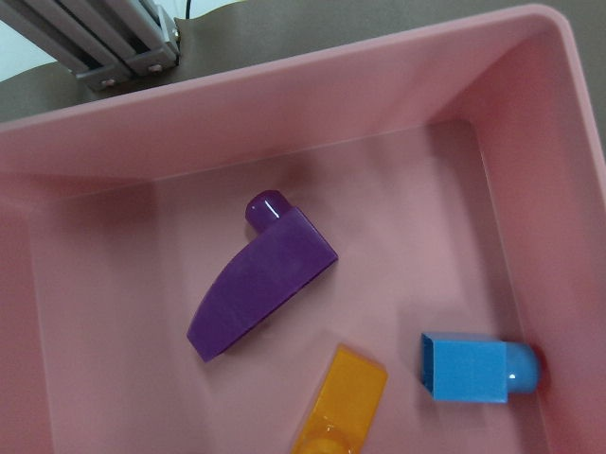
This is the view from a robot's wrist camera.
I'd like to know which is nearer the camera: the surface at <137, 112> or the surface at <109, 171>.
the surface at <137, 112>
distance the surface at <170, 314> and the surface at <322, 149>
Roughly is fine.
roughly 144 mm
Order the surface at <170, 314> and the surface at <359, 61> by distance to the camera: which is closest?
the surface at <359, 61>
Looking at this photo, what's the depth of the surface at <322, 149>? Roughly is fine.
roughly 283 mm
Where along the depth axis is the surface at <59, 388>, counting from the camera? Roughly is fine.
roughly 285 mm
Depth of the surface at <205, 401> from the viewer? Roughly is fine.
roughly 274 mm
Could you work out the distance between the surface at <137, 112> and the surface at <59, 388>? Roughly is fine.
roughly 198 mm
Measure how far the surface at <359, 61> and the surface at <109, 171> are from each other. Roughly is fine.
roughly 167 mm
